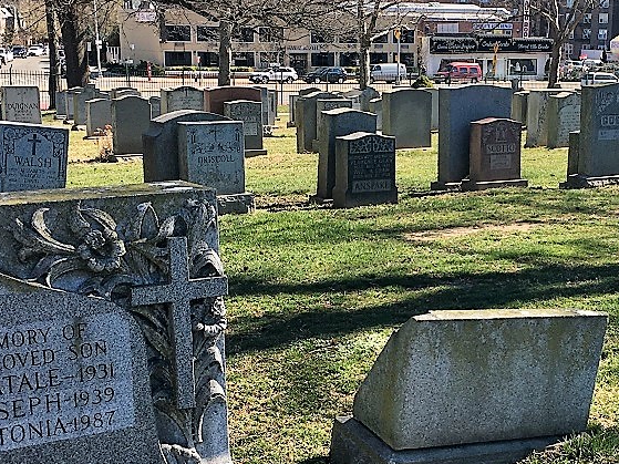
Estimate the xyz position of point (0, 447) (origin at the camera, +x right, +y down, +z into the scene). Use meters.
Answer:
(-1.05, 0.74, 3.48)

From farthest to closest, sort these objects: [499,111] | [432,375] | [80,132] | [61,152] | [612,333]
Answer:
[80,132] → [499,111] → [61,152] → [612,333] → [432,375]

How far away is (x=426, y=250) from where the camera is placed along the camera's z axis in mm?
10312

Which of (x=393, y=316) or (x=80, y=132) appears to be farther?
(x=80, y=132)

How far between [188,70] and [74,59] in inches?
2050

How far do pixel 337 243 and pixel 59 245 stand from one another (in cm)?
745

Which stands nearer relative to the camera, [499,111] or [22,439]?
[22,439]

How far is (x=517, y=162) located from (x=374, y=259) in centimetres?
622

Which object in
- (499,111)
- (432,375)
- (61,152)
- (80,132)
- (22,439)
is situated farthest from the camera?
(80,132)

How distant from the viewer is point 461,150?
1517cm

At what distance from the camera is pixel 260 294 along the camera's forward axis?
28.4 feet

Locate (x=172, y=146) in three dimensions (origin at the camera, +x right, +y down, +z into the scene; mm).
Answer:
(-1772, -1106, 13339)

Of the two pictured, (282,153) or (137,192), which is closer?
(137,192)

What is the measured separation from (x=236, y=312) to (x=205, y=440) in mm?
4212

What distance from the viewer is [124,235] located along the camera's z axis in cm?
361

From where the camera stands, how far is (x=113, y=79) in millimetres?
60237

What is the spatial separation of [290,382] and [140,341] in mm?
2922

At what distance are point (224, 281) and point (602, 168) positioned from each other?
12.5 meters

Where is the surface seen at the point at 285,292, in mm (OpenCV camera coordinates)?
(-205, 535, 8645)

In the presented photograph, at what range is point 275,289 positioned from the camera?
8.78 metres

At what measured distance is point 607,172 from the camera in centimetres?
1528

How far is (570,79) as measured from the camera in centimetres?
6353

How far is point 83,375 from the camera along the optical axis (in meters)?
3.57
